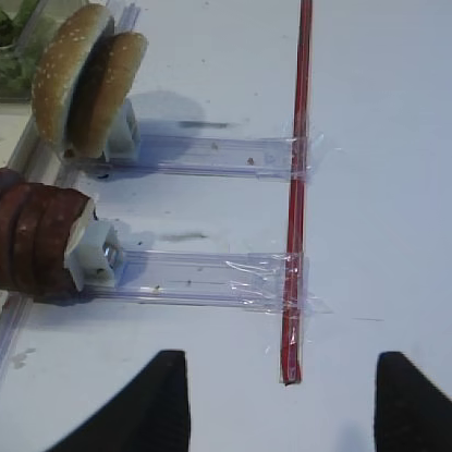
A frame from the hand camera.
left/right distance from the fingertips to the red strip at pixel (295, 218)
[m]
Answer: Right 0.011 metres.
Find the distance between the red strip at pixel (295, 218) and the camera.
1) 0.209 metres
2) 0.367 metres
3) 0.119 metres
Answer: 2
